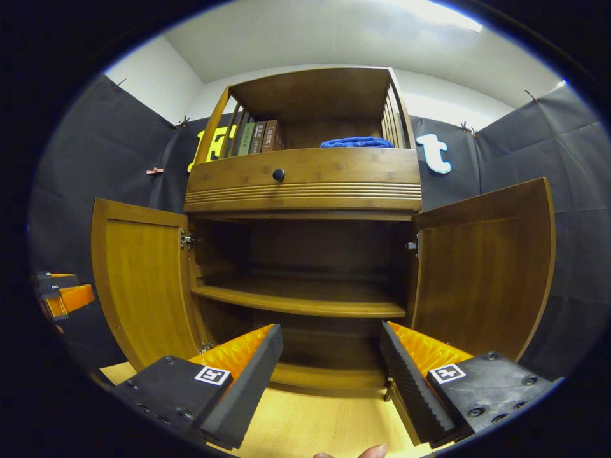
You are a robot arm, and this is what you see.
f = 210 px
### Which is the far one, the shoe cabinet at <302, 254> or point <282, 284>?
shoe cabinet at <302, 254>

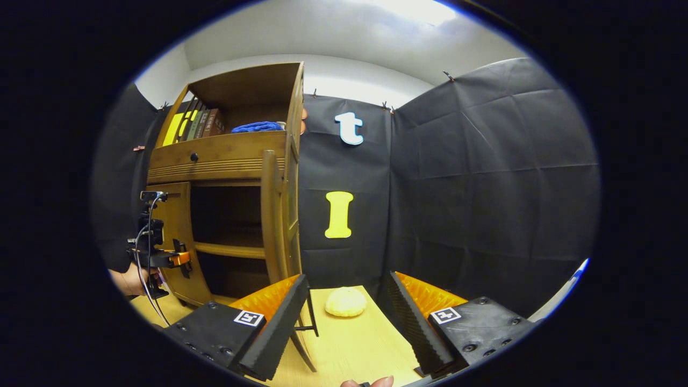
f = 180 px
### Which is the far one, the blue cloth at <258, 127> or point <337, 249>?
point <337, 249>

